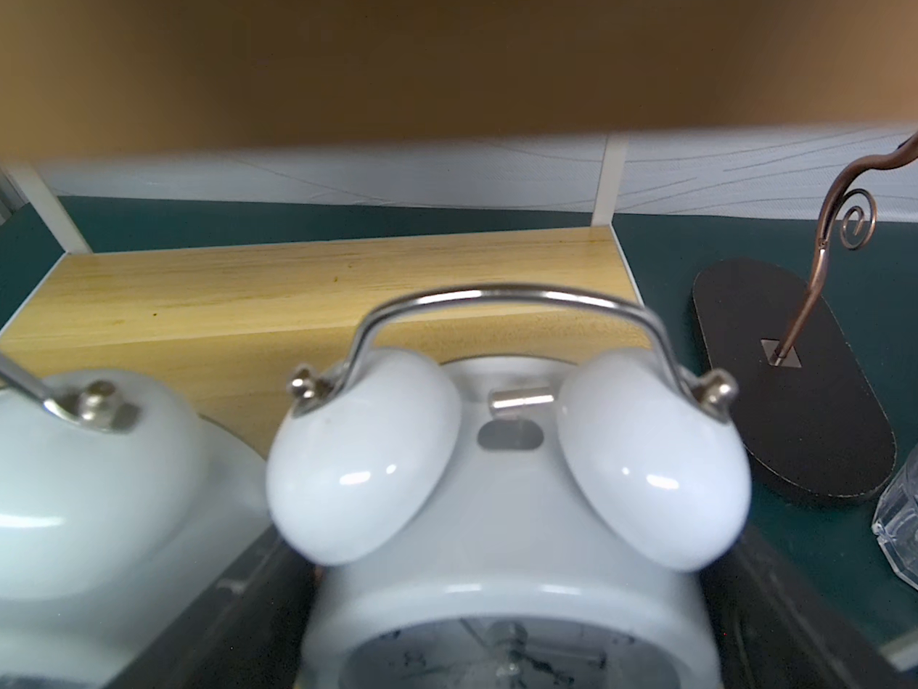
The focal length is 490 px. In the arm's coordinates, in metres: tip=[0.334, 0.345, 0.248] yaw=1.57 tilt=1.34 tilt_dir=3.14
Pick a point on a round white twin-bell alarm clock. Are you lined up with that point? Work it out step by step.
Round white twin-bell alarm clock: at (514, 502)
Going straight down, the gripper lands at: (516, 555)
Offset right in the picture ~ -0.001 m
Offset up in the picture ~ -0.002 m
Picture right, in the arm's axes = (cos(yaw), sin(yaw)) = (cos(1.57), sin(1.57)) = (0.001, 1.000)
Picture up, in the arm's axes = (-sin(yaw), cos(yaw)) = (-1.000, 0.001)
Move = offset right * picture right + offset up * picture up = -0.001 * (0.001, 1.000) + (-0.002) * (-1.000, 0.001) = (0.002, -0.001) m
New position = tip + move = (0.334, 0.345) + (0.002, -0.001) = (0.336, 0.344) m
Length of the move = sqrt(0.002**2 + (-0.001)**2) = 0.002 m
Lined up (within 0.02 m)? 0.002 < 0.02, so yes
